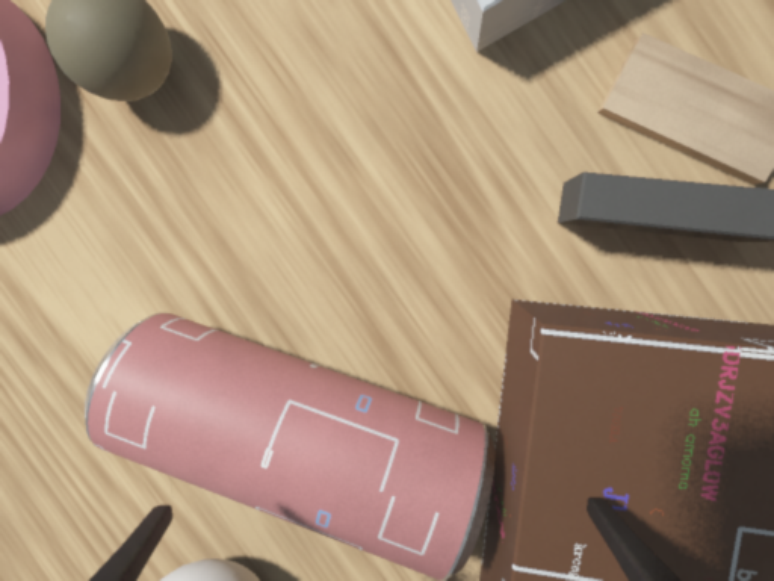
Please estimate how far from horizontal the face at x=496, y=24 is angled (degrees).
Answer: 90°
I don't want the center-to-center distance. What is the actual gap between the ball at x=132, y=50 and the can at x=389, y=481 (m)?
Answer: 0.081 metres
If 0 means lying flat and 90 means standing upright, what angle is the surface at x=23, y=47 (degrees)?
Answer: 89°
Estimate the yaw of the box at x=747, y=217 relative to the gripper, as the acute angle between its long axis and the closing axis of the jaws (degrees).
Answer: 7°
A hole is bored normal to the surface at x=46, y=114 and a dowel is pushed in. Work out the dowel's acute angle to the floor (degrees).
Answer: 0°
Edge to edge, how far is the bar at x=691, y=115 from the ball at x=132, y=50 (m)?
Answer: 0.160 metres
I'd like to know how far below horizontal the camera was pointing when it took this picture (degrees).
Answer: 81°
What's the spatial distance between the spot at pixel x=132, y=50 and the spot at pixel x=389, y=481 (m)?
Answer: 0.167 metres
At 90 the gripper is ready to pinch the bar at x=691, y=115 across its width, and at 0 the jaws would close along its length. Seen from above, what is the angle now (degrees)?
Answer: 27°
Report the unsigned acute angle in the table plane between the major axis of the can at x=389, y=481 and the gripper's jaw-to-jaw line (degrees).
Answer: 18°
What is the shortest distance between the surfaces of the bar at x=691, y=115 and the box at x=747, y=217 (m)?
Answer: 0.006 metres
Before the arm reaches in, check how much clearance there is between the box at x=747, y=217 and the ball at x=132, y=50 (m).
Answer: 0.154 metres
